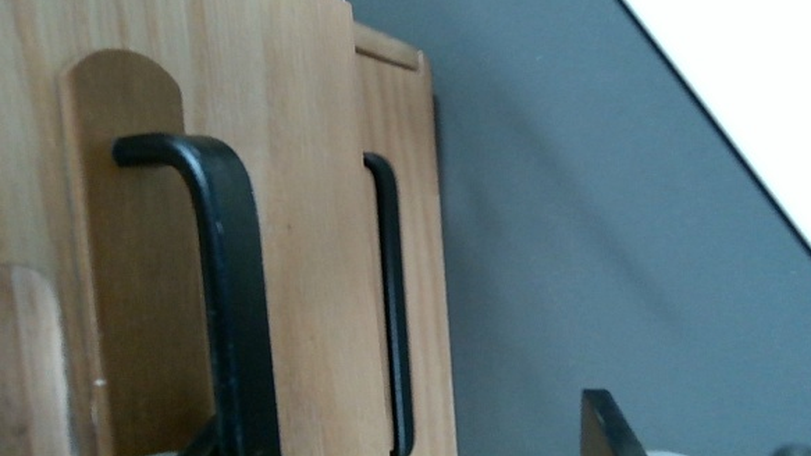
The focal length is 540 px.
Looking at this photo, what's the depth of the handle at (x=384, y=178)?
roughly 272 mm
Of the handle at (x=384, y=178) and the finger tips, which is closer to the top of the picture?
the handle at (x=384, y=178)
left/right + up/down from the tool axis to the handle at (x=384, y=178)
left: 25 mm; up: 56 mm
